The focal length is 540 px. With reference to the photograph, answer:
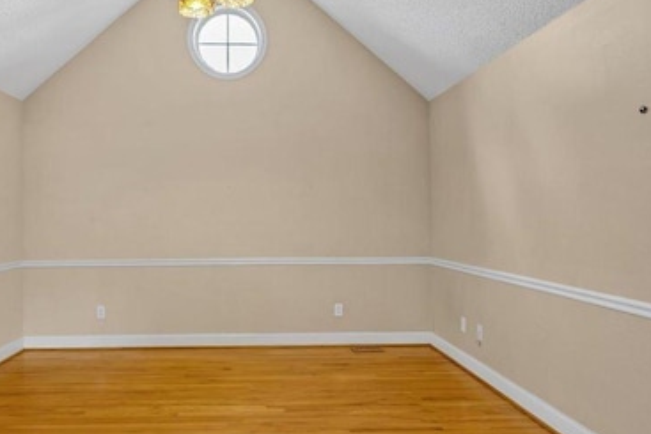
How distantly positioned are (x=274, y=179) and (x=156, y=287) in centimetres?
151

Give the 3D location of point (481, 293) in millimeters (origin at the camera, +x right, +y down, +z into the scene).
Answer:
(1170, 587, 4272)

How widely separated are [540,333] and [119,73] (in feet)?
13.4

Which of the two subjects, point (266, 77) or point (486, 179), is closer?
point (486, 179)

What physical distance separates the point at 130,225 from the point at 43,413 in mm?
2038

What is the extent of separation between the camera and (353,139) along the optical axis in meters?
5.18

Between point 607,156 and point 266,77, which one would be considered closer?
point 607,156

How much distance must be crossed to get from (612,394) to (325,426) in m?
1.49

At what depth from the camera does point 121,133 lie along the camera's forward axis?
4.88 m

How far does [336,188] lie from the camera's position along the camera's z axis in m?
5.16

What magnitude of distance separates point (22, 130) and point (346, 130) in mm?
3048

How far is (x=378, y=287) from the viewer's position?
523cm

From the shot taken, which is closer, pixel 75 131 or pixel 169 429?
pixel 169 429

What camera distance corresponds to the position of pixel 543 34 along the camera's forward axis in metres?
3.35

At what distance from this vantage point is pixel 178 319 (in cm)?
496

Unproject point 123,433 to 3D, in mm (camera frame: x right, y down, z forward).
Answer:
(-1165, 1243, 2953)

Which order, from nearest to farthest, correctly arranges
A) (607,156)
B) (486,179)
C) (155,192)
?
(607,156), (486,179), (155,192)

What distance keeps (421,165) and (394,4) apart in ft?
5.42

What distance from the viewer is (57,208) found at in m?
4.78

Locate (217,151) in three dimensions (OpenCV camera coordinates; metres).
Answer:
(-1.04, -0.62, 5.01)

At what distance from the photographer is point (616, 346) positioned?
9.00ft

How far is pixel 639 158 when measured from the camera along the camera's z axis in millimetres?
2584

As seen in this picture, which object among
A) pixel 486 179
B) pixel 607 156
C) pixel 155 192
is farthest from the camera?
pixel 155 192
